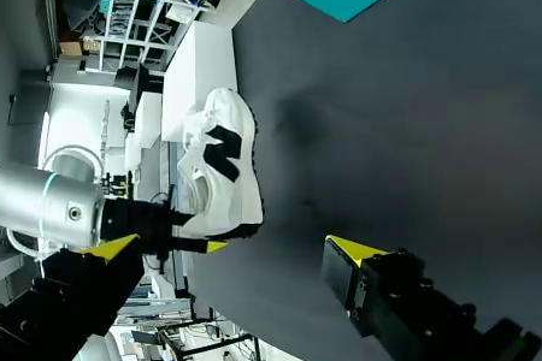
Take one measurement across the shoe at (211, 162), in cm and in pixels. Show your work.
Physical span ≈ 12.4 cm
Edge pixels: (178, 165), (251, 160)
Apparent span = √((251 - 178)² + (165 - 160)²) = 73 px
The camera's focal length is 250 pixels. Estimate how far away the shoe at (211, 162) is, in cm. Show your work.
Depth = focal length · physical span / apparent span = 250 · 12.4 / 73 = 42.5 cm
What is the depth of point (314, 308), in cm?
41.3
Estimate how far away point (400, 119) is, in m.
0.312
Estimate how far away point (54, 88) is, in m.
4.065
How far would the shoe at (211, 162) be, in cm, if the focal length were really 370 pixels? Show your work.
Depth = focal length · physical span / apparent span = 370 · 12.4 / 73 = 62.8 cm
